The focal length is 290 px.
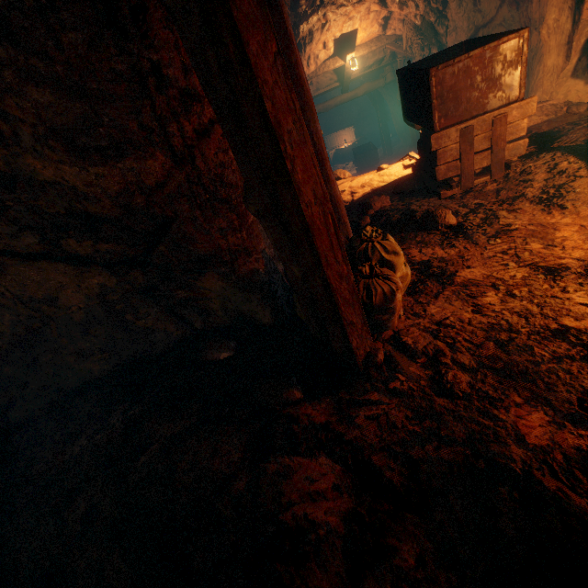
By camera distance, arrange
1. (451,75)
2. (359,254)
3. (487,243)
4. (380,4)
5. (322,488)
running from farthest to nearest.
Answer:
(380,4) > (451,75) > (487,243) > (359,254) > (322,488)

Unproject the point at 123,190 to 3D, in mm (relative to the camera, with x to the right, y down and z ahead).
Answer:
(-1253, -760, 2162)

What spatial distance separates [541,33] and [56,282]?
768 centimetres

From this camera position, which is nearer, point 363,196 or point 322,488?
point 322,488

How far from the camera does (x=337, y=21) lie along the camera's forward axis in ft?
27.9

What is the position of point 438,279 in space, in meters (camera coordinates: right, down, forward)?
(1.39, -0.14, 2.83)

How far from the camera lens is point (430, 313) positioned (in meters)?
2.50

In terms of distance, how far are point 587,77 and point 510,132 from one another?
2451 mm

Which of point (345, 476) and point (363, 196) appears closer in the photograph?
point (345, 476)

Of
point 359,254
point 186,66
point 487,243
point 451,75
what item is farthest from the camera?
point 451,75

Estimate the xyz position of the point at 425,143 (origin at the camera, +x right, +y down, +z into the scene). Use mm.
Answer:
(2067, -2355, 4609)

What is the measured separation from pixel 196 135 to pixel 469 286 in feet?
8.59

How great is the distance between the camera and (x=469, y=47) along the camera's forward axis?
4195 mm

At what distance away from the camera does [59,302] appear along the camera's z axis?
9.88 ft

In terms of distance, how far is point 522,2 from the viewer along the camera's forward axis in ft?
19.1

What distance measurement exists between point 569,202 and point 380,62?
11.5m

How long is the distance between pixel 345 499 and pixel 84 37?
3.07 m

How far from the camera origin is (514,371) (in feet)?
6.28

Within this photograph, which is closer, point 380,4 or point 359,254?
point 359,254

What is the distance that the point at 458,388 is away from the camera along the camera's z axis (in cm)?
197

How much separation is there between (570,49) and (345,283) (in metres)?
6.16

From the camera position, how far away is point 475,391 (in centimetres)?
191

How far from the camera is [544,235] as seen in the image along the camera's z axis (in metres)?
2.80
